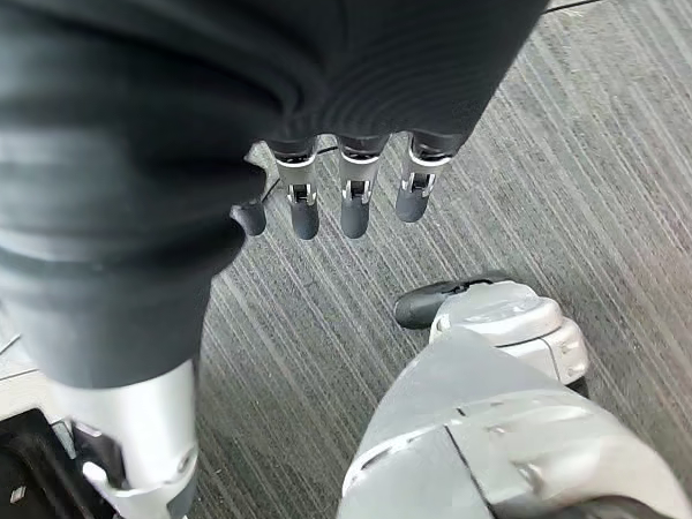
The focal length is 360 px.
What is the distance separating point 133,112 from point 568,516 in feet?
0.487

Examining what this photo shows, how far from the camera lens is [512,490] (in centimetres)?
11.8

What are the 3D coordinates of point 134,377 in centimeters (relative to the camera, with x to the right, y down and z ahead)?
(-4.0, 2.2, 6.5)

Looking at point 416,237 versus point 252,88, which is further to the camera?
point 416,237

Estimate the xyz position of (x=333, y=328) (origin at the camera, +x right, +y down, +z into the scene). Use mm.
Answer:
(-22, 124, 644)

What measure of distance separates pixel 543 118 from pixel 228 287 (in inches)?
23.31

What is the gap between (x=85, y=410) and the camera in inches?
2.54

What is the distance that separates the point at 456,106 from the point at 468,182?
55.7 centimetres

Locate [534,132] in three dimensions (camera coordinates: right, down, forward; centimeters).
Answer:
(29.4, -19.8, 60.8)

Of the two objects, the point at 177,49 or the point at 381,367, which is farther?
the point at 381,367

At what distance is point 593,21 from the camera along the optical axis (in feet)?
1.961

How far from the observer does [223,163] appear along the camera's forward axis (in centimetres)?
6.5

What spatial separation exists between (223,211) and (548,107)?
672 mm

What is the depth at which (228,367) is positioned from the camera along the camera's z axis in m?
0.666

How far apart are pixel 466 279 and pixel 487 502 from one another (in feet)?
1.741

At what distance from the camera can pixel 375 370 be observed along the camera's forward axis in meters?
0.639

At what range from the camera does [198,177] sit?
0.196ft

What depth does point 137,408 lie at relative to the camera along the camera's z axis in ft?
0.226

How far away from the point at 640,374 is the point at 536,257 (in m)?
0.249

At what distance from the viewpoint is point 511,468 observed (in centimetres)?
12.6
